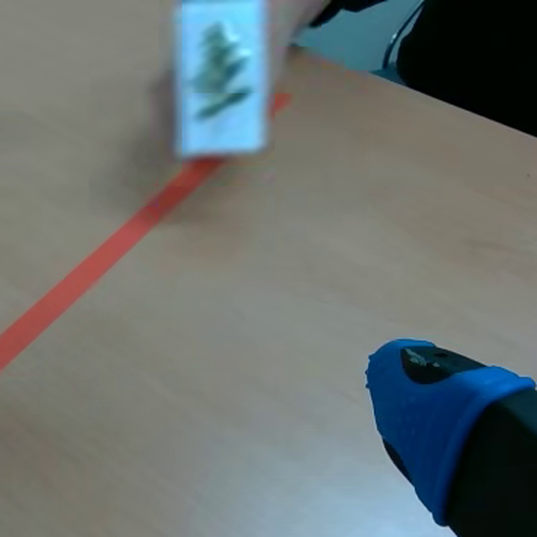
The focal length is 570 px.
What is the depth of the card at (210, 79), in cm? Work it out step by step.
Real size: about 6.3 cm
Opposite edges: (175, 79), (271, 79)
Size in the image = 271 - 175 = 96 px
Depth = focal length * real size / size in the image = 570 * 6.3 / 96 = 37.4 cm
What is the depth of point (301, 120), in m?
0.542
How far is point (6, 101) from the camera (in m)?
0.526
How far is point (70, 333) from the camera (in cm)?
38.1
